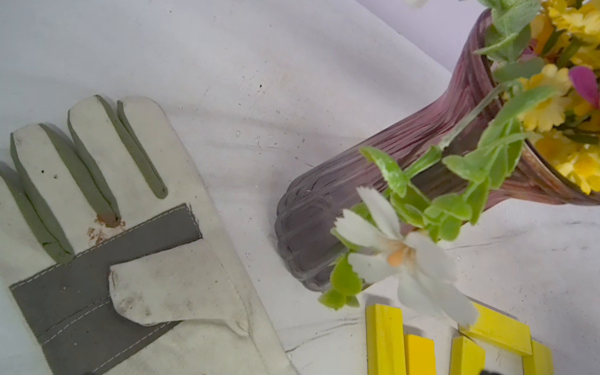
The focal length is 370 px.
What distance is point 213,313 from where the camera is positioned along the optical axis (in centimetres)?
27.4

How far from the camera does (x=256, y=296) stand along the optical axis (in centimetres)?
29.9

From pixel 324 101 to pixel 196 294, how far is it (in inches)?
9.50

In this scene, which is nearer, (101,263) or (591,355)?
(101,263)

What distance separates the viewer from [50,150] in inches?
10.30

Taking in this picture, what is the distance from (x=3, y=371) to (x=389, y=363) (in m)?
0.271

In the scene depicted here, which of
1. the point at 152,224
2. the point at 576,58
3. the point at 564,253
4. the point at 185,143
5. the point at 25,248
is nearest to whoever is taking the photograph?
the point at 576,58

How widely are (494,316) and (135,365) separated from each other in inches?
13.66

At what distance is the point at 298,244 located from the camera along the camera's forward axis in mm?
304

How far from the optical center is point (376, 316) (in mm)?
333

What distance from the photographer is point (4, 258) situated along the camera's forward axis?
0.230m

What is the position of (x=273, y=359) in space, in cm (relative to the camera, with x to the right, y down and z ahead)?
(-2.1, 12.3, 28.7)

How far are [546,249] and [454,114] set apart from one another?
0.436 m

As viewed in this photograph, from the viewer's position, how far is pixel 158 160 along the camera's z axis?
0.297m

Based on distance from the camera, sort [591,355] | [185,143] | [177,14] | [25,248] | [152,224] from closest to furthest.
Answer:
[25,248]
[152,224]
[185,143]
[177,14]
[591,355]

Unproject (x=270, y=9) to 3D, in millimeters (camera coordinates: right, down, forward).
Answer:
(-35, -193, 430)

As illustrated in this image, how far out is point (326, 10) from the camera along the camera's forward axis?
47.8cm

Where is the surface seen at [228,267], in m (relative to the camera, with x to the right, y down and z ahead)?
(-0.057, 0.059, 0.293)

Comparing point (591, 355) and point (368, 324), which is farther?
point (591, 355)

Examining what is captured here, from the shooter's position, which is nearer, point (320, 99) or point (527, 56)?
point (527, 56)

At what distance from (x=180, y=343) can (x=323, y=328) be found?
0.386ft

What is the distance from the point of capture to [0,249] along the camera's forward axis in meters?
0.231

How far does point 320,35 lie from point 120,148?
0.907 feet
